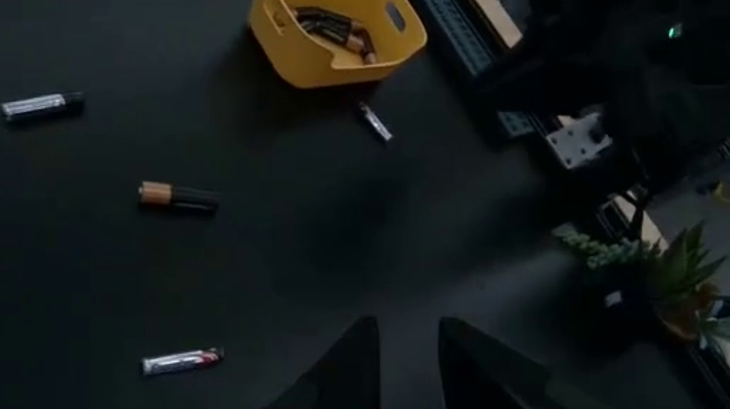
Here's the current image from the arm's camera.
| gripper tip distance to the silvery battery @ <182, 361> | 189 mm |
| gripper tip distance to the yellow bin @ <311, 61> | 316 mm |
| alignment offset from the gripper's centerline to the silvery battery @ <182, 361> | 113 mm left, 87 mm down |
